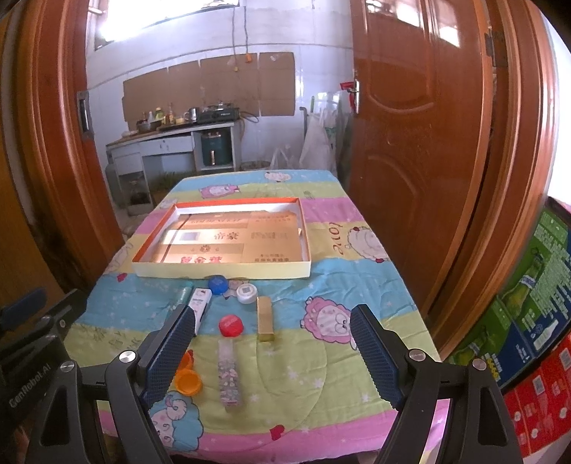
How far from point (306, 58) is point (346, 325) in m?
2.330

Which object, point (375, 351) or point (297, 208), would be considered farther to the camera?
point (297, 208)

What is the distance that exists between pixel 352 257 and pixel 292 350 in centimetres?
20.8

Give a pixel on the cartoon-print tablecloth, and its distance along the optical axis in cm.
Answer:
[317, 364], 23.4 cm

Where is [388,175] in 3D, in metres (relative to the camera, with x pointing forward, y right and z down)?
(0.841, 0.402, -0.222)

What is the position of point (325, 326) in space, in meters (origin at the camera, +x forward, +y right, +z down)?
(0.280, 0.051, 0.119)

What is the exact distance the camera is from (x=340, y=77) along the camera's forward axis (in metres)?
1.898

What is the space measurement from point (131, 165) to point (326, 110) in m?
1.680

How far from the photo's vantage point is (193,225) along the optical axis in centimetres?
48.9

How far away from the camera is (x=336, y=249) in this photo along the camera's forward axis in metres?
0.420

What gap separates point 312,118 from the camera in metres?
1.689

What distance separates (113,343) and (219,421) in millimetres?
185

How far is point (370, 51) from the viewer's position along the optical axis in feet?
2.453

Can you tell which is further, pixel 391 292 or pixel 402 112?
pixel 402 112

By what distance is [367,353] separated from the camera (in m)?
0.089

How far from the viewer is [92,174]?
12.98 inches

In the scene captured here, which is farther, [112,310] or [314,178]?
[314,178]

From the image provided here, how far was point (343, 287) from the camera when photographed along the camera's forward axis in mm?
338
